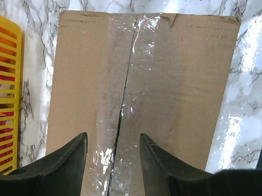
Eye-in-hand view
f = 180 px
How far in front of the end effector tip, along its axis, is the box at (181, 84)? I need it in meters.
approx. 0.034 m
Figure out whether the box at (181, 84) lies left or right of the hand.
right
